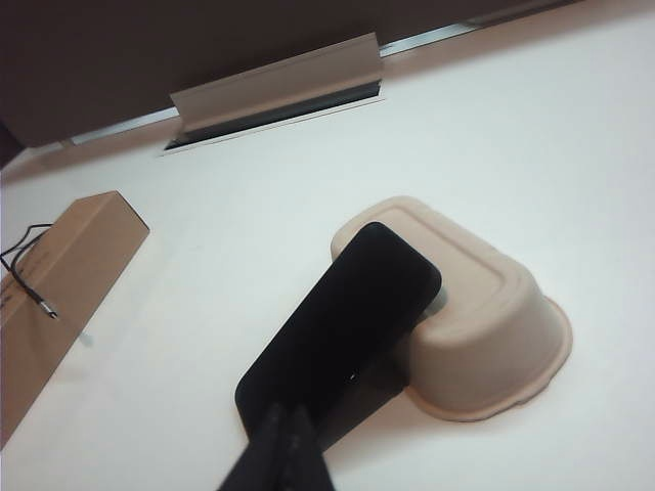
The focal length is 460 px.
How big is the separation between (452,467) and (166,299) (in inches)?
12.66

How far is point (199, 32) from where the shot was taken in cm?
75.5

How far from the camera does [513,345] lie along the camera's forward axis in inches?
10.27

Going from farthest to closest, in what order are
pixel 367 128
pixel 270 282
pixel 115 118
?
pixel 115 118 → pixel 367 128 → pixel 270 282

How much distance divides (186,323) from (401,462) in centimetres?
24.1

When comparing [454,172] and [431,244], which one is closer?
[431,244]

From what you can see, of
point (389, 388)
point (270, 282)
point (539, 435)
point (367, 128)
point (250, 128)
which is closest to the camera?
point (539, 435)

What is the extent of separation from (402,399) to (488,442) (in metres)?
0.058

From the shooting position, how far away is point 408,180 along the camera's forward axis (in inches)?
18.73

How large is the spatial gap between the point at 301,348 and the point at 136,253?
1.123 ft

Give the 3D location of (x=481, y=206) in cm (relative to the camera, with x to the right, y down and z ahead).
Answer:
(13.0, -3.3, 40.8)

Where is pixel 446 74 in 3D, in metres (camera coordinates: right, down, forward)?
(0.154, -0.230, 0.633)

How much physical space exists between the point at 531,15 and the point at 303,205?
0.467 metres

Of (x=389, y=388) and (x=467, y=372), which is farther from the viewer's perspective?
(x=389, y=388)

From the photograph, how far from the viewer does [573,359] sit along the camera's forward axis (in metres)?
0.277

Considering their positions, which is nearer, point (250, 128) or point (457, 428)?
point (457, 428)

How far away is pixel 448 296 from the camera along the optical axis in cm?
28.0

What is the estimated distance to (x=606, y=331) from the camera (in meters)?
0.283

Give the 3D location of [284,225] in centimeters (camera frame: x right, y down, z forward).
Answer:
(-5.2, -2.0, 49.2)

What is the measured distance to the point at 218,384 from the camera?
1.181ft

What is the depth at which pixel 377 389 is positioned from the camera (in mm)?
305

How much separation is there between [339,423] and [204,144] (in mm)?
563

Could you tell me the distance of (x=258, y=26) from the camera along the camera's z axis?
73.3 cm
